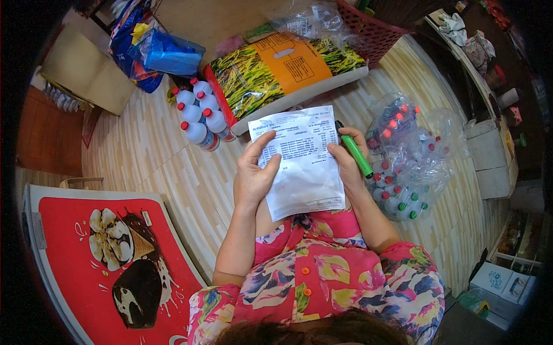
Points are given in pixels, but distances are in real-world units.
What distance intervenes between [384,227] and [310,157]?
0.750ft

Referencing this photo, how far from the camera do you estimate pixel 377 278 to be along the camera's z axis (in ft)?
0.686

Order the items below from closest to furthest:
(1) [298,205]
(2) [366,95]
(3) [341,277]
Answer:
(3) [341,277]
(1) [298,205]
(2) [366,95]

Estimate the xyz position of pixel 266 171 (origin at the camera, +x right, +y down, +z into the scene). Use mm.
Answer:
(-34, 0, 303)

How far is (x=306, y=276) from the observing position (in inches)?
9.96

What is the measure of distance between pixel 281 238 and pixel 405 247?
271mm

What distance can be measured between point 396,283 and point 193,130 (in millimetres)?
723

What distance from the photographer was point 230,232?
325 millimetres

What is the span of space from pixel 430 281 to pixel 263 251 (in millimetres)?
347

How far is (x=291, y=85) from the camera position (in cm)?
55.4

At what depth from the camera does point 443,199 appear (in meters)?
0.724

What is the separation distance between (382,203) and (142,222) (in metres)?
0.967

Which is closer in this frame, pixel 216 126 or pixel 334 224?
pixel 334 224

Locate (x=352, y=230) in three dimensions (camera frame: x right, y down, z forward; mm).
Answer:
(156, 140, 379)

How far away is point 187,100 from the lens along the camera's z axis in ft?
2.055

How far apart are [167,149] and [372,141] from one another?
1.033 meters

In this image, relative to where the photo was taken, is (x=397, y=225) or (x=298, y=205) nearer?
(x=298, y=205)

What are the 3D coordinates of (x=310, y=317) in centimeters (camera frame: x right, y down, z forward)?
(3.4, 20.8, 18.4)

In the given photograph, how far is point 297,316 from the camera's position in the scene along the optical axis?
0.190m

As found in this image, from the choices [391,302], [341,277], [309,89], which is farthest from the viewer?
[309,89]

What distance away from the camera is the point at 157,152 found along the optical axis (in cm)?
79.6

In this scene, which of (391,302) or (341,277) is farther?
(341,277)

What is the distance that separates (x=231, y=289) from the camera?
26.7 centimetres
